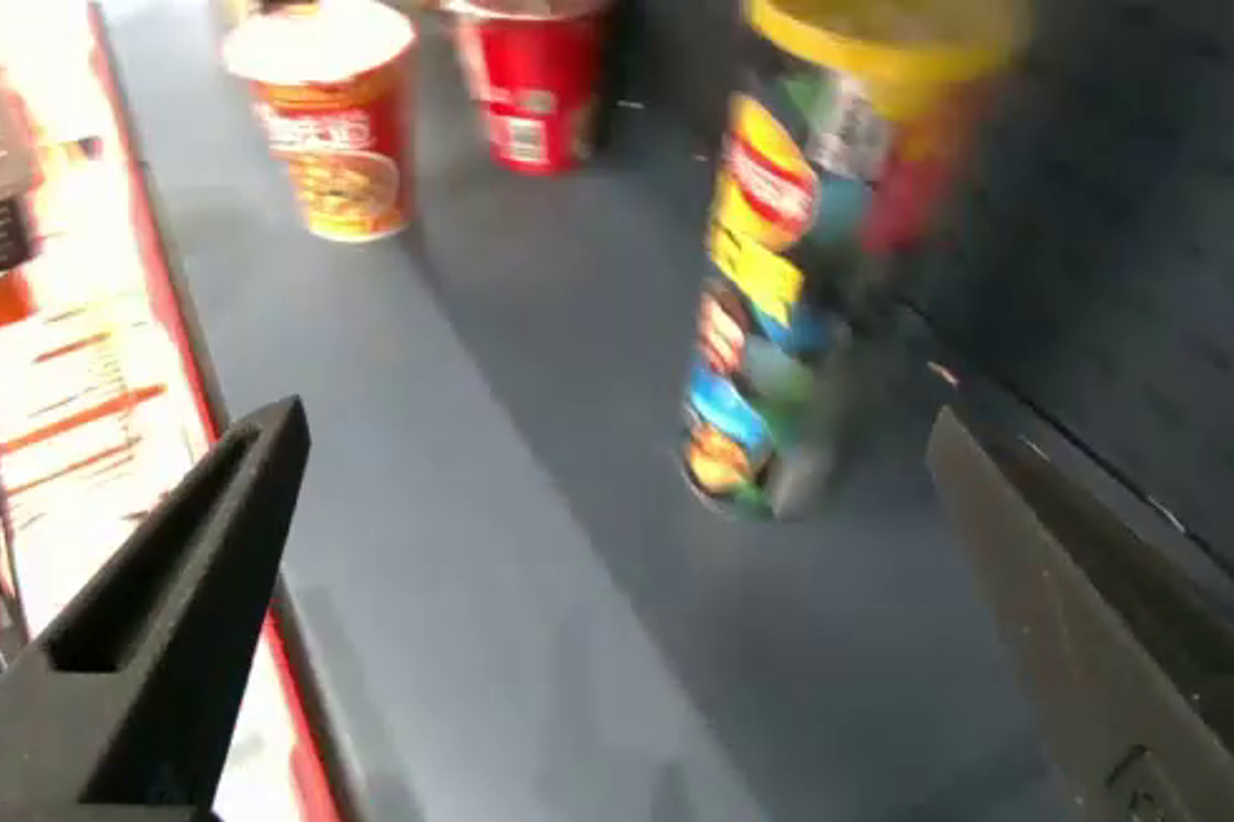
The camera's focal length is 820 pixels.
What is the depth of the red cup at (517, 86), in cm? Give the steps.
Actual size ≈ 7.9 cm
Edges: (471, 86), (596, 86)
Apparent size = 596 - 471 = 125 px
Depth = focal length * actual size / apparent size = 820 * 7.9 / 125 = 51.8 cm
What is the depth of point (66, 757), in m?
0.068
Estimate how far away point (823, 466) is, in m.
0.341
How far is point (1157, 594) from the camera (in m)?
0.085
